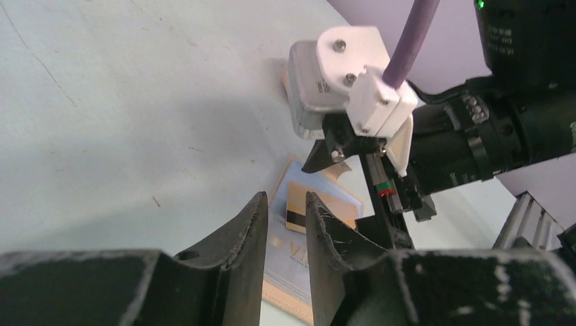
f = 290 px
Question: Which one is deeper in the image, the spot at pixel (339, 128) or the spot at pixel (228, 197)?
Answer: The spot at pixel (228, 197).

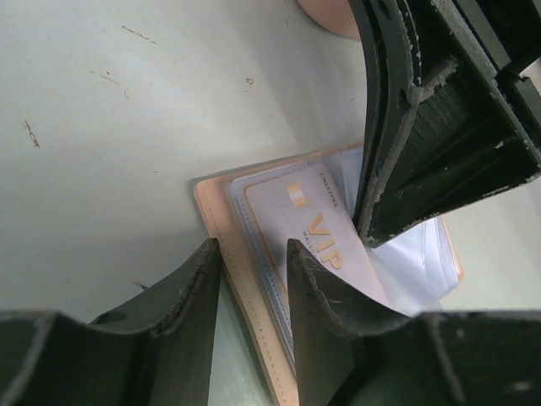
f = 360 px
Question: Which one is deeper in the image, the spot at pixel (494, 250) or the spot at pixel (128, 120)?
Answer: The spot at pixel (494, 250).

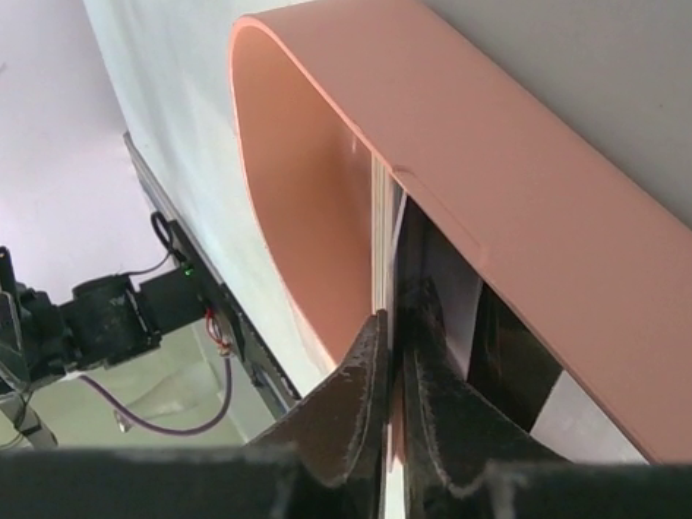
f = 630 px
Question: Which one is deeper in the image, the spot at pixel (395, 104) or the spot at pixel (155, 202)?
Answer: The spot at pixel (155, 202).

